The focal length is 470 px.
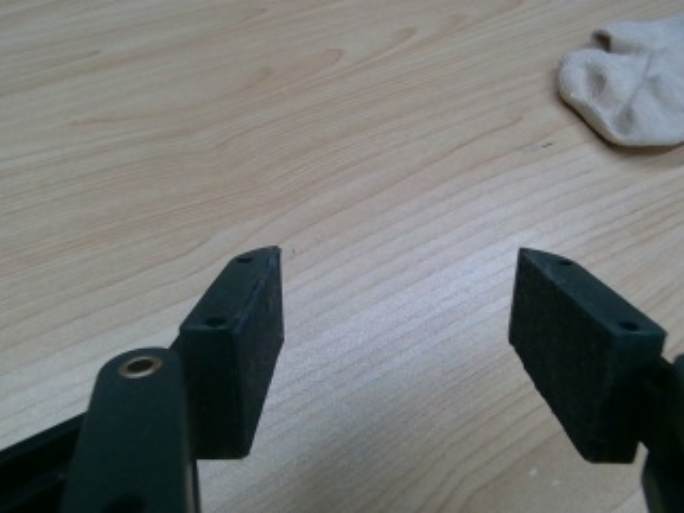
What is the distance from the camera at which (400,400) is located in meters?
0.142

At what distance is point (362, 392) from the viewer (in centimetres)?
14.4

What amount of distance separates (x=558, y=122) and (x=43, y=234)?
0.757ft

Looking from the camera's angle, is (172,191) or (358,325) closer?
(358,325)

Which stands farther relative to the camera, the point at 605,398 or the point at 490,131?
the point at 490,131

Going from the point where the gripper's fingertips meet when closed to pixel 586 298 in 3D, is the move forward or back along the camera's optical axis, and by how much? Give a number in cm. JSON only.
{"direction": "back", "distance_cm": 3.6}

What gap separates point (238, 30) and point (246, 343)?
0.805 ft

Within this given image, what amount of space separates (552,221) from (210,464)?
15.2 centimetres

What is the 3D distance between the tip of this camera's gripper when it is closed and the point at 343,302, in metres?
0.052

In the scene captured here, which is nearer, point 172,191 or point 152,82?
point 172,191

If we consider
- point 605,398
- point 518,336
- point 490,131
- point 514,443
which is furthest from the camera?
point 490,131

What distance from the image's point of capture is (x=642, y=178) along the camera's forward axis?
0.655 feet

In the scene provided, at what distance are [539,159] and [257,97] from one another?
0.138 metres

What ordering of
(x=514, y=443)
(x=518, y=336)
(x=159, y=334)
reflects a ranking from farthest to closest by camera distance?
(x=159, y=334) > (x=514, y=443) > (x=518, y=336)

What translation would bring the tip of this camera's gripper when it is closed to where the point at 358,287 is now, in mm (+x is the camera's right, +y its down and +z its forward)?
(-6, 4, 53)

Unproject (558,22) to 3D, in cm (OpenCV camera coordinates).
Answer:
(13.3, -14.4, 28.0)

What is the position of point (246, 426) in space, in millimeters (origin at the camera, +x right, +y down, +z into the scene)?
(-15, 27, 75)

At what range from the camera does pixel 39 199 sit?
0.624 feet

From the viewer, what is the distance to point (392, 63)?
0.251 m

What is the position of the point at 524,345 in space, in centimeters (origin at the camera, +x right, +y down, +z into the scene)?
(3.9, 1.9, 9.7)

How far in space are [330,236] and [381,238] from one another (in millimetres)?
20

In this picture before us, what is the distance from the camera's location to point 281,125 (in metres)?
0.219

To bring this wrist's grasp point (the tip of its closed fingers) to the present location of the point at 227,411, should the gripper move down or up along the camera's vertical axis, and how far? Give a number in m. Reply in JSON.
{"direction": "down", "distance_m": 0.017}

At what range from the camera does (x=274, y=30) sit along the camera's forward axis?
26.9 centimetres

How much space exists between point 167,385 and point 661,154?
0.234m

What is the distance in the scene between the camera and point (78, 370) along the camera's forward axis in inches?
5.81

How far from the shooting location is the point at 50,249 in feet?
0.575
